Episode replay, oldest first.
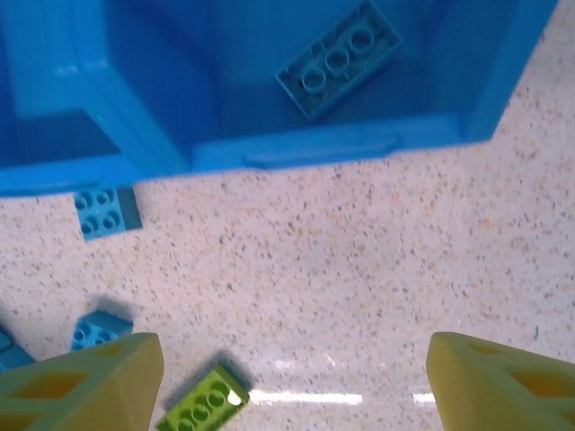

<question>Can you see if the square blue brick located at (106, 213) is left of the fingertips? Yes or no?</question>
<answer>Yes.</answer>
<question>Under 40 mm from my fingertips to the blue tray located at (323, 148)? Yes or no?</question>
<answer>No.</answer>
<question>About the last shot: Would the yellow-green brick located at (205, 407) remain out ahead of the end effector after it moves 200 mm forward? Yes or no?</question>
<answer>No.</answer>
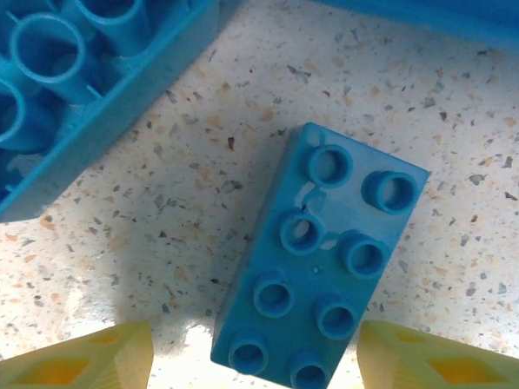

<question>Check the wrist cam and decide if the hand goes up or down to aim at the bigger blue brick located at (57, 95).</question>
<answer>Up.</answer>
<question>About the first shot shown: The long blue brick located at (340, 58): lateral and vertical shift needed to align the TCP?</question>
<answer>Right by 27 mm, up by 66 mm.</answer>
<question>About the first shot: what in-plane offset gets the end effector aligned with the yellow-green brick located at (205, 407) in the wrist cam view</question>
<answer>Left by 58 mm, down by 145 mm.</answer>
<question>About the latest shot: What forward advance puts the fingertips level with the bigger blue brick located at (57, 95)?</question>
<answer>About 8 mm.</answer>
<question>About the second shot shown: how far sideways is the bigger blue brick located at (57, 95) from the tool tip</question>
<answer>Left by 43 mm.</answer>
